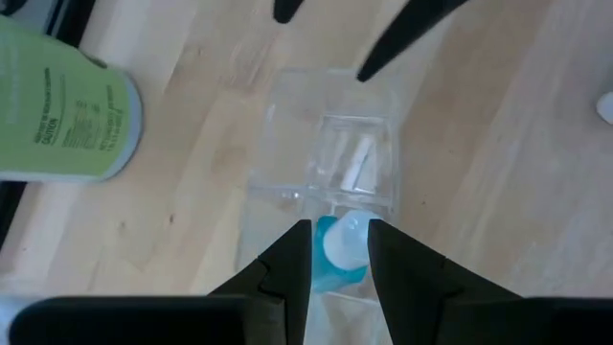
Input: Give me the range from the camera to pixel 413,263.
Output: 7.3 centimeters, roughly.
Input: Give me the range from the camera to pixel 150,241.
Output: 25.4 centimeters, roughly.
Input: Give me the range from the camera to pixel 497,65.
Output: 18.5 centimeters, roughly.
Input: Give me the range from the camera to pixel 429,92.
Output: 19.6 centimeters, roughly.
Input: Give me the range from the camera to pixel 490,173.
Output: 18.4 centimeters, roughly.
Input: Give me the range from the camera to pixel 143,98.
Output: 26.1 centimeters, roughly.
